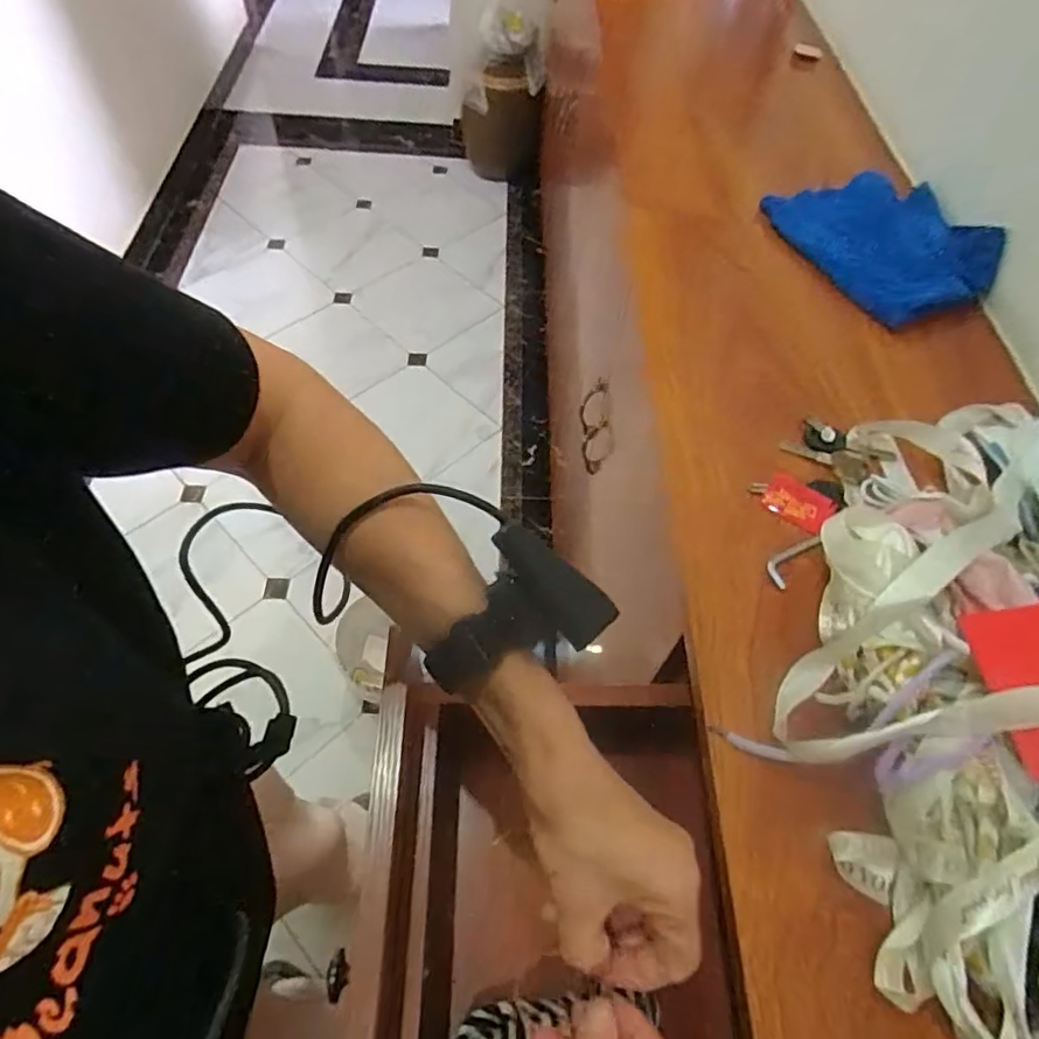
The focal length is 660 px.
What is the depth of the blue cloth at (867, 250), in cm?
67.3
